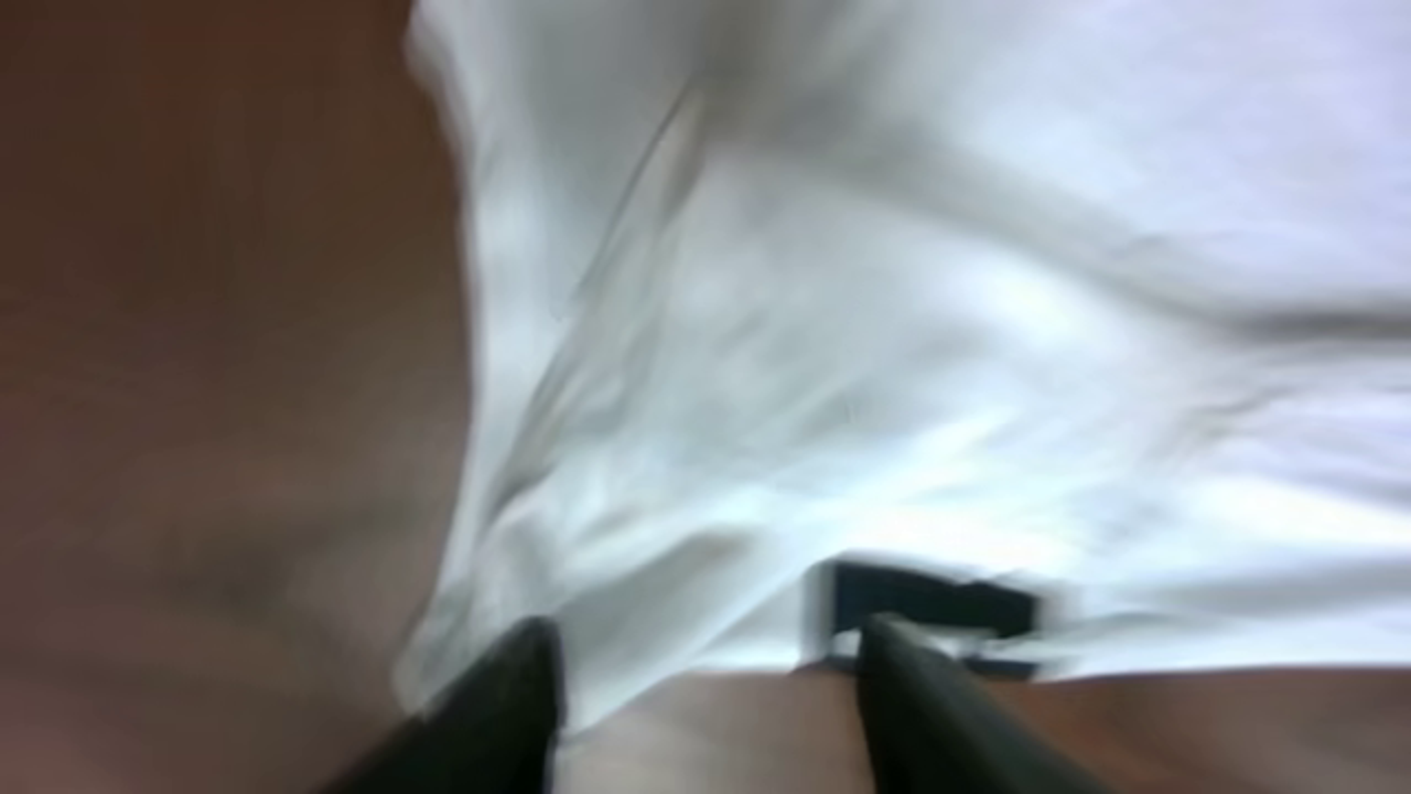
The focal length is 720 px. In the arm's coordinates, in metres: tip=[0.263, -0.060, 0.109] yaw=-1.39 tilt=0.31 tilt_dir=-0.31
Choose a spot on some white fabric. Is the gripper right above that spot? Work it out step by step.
White fabric: at (938, 265)
Going straight down, the gripper lands at: (646, 438)
Offset right in the image ≈ 0.087 m
Offset up in the image ≈ 0.051 m
Image right, in the arm's axes = (cos(yaw), sin(yaw)) = (cos(-1.39), sin(-1.39)) = (0.180, -0.984)
Image up, in the arm's axes = (-sin(yaw), cos(yaw)) = (0.984, 0.180)
Move = offset right × image right + offset up × image up = 0.087 × (0.180, -0.984) + 0.051 × (0.984, 0.180) = (0.066, -0.076) m
Target = tip + move = (0.263, -0.060) + (0.066, -0.076) = (0.329, -0.136) m
Length of the move = √(0.066² + (-0.076)²) = 0.101 m
Lined up (within 0.02 m)? 0.101 ≥ 0.02, so no
